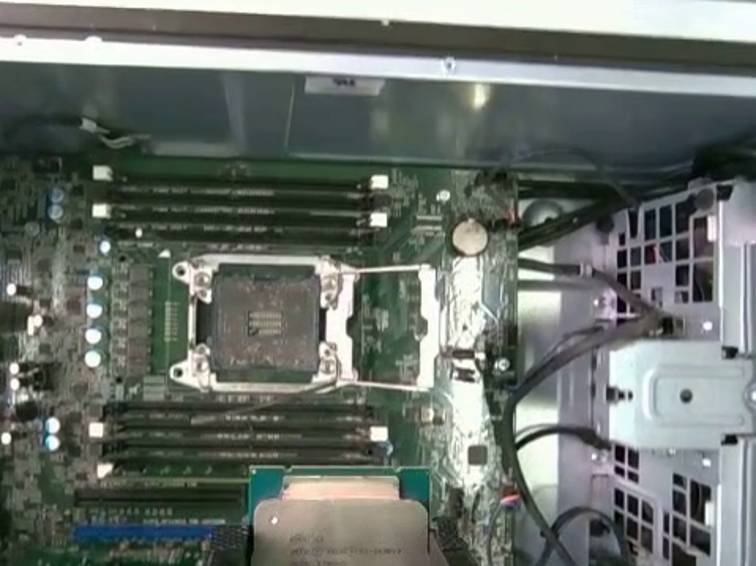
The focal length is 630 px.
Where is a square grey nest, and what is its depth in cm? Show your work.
Pixel: (267, 317)
Opposite edges: (214, 321), (320, 324)
Span in pixels = √((320 - 214)² + (324 - 321)²) = 106 px
Actual span ≈ 5.8 cm
Distance from the camera = focal length · actual span / span in pixels = 630 · 5.8 / 106 = 34.5 cm
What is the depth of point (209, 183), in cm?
34.6
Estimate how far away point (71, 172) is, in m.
0.34
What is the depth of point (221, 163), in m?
0.35
